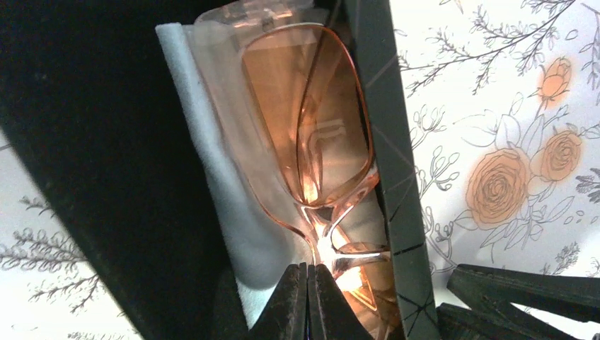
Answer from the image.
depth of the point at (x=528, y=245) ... 16.4 centimeters
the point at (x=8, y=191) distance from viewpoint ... 9.1 centimeters
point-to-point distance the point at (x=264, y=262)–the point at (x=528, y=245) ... 14.5 centimeters
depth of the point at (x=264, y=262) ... 11.4 centimeters
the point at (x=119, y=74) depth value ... 9.0 centimeters
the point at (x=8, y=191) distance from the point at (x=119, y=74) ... 4.9 centimeters
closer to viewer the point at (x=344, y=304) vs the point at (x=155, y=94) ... the point at (x=344, y=304)
